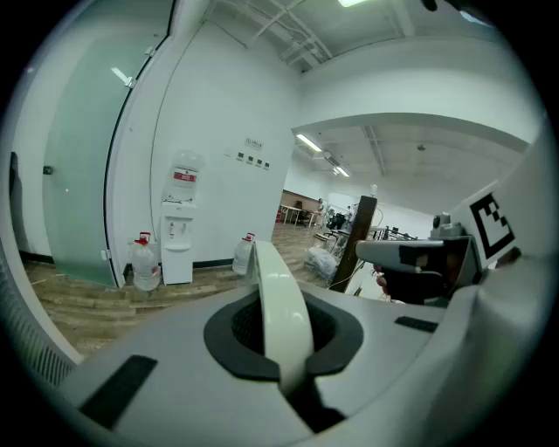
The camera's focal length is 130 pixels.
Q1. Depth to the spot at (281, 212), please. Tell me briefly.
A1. Maybe 15.0ft.

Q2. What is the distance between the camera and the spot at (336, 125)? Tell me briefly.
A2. About 4.1ft from the camera.

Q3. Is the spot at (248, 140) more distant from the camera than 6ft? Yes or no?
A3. no

